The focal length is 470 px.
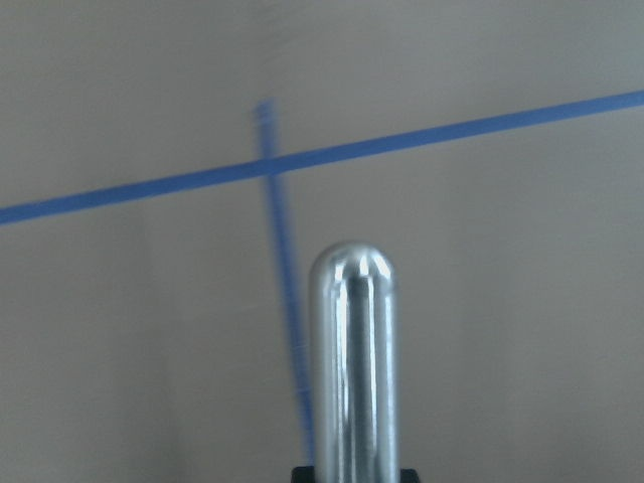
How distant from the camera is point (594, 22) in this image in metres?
0.381

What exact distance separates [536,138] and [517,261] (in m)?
0.098

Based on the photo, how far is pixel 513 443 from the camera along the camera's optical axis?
1.091 feet

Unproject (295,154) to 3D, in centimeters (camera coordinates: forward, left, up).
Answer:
(33.1, 1.9, 6.4)

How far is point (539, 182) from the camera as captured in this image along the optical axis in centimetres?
35.9

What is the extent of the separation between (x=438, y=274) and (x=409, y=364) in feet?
0.223

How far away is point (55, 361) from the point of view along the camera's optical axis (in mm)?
296

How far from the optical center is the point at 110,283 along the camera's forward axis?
30.6 cm

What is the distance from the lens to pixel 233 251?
12.55 inches

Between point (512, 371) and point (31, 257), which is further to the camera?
point (512, 371)

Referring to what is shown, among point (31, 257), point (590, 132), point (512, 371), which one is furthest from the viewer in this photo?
point (590, 132)

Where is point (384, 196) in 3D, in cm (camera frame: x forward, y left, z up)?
(34.0, -4.5, 3.5)

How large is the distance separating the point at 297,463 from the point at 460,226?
0.201 meters

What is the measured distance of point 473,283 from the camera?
0.342m

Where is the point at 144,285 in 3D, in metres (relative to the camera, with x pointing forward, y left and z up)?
(0.309, 0.117, -0.027)

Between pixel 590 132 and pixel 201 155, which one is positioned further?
pixel 590 132

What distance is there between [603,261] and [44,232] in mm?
401

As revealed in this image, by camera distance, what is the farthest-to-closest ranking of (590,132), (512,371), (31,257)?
(590,132), (512,371), (31,257)

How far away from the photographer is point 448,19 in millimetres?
361

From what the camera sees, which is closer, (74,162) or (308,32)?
(74,162)

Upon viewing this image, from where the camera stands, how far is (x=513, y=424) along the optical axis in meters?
0.334

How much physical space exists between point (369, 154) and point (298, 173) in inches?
2.14

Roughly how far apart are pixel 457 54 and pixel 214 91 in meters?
0.186
